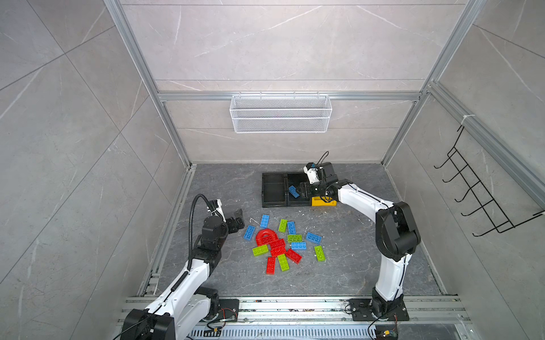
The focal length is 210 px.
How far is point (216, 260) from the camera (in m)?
0.63
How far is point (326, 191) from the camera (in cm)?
73.7
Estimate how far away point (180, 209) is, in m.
1.05
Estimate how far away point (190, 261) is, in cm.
56.6
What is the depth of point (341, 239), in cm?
93.2
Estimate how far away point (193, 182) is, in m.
1.14
